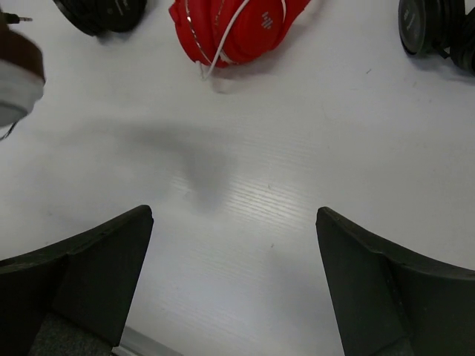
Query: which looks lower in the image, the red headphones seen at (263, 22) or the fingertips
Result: the fingertips
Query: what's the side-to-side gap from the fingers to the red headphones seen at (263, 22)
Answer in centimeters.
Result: right: 2.4 centimeters
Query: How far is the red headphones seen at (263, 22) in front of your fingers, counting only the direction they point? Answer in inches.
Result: about 9.0 inches
